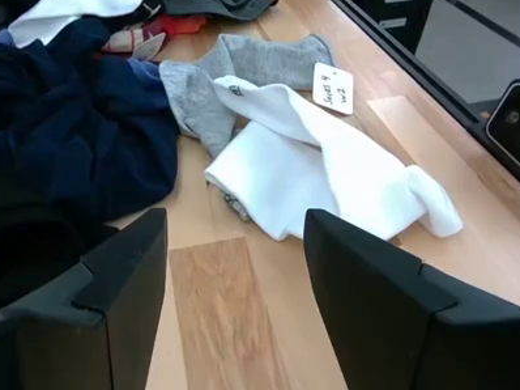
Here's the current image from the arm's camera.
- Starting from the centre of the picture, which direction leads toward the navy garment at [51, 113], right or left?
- Left
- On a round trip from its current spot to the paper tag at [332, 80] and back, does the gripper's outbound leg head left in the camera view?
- No
